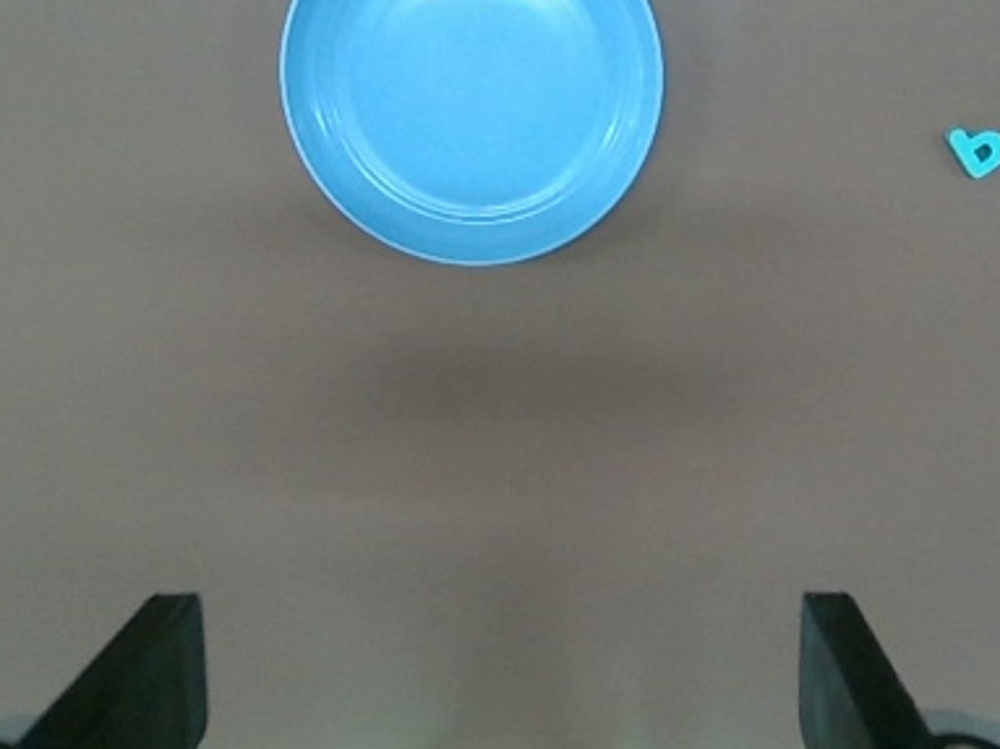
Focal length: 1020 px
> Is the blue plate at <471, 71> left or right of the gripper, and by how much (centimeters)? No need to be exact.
left: 4
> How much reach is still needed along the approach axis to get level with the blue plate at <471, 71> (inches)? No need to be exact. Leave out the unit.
15
